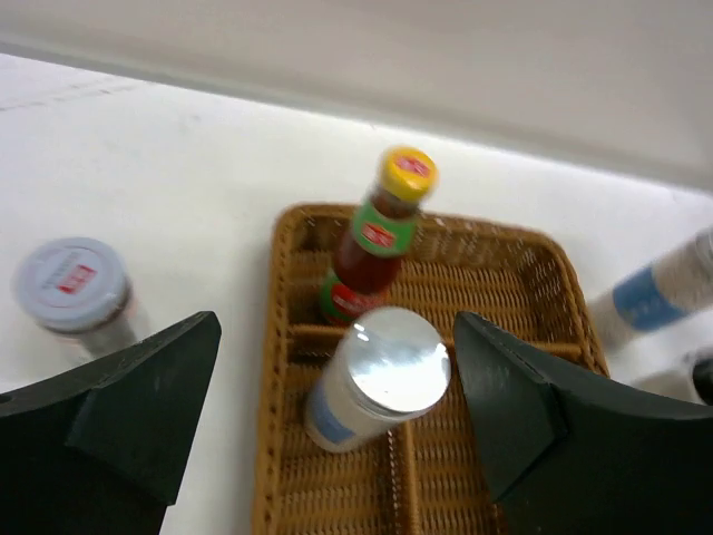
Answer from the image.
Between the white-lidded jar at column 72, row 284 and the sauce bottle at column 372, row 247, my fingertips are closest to the sauce bottle.
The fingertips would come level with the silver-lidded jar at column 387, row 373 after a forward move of 0.020 metres.
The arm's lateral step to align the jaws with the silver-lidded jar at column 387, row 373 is 0.025 metres to the right.
